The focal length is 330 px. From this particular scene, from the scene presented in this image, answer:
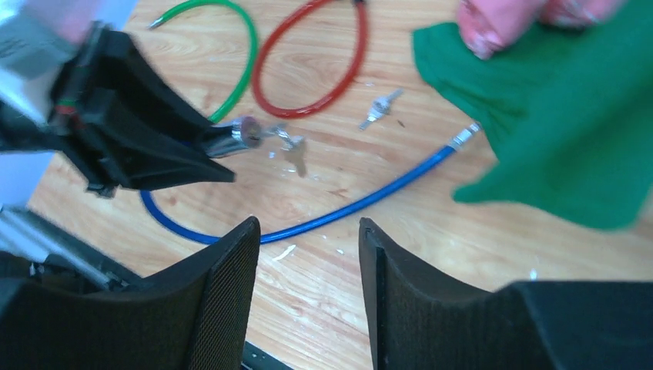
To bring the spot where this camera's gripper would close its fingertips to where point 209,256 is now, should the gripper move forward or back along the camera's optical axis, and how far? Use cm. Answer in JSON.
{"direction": "back", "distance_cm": 5.2}

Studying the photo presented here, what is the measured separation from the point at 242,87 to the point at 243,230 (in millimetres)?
433

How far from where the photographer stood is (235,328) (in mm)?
104

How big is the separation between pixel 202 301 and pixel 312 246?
323 millimetres

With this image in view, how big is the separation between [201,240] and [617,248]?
0.432 metres

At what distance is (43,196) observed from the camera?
0.611 m

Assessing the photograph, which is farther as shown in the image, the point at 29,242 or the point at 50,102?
the point at 29,242

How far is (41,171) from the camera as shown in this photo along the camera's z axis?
672mm

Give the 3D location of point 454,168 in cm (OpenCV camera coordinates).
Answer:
(14.5, -1.6, 36.4)

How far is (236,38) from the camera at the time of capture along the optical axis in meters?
0.552

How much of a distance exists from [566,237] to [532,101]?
14.0cm

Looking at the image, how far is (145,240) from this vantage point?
49.0cm

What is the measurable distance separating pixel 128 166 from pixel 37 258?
0.502 metres

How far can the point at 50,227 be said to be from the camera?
22.75 inches

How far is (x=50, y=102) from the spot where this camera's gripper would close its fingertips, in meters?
0.152

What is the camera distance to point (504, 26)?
32.7 centimetres

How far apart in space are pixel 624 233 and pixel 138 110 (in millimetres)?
418

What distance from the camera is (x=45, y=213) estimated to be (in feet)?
1.947

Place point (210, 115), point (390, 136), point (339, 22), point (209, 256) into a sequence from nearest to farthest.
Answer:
point (209, 256), point (390, 136), point (339, 22), point (210, 115)

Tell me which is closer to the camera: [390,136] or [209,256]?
[209,256]

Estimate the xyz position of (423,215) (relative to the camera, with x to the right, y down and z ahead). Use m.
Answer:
(0.109, 0.035, 0.361)

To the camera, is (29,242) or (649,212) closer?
(649,212)

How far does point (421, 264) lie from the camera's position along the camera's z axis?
0.093 metres

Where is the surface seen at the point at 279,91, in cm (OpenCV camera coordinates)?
(-6.5, -13.4, 48.5)

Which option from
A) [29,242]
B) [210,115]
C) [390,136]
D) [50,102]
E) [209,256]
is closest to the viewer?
[209,256]

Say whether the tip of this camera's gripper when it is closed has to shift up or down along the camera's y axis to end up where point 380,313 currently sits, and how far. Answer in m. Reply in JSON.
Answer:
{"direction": "down", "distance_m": 0.017}

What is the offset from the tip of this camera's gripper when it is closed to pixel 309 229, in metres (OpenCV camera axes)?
(-0.011, 0.036, 0.251)
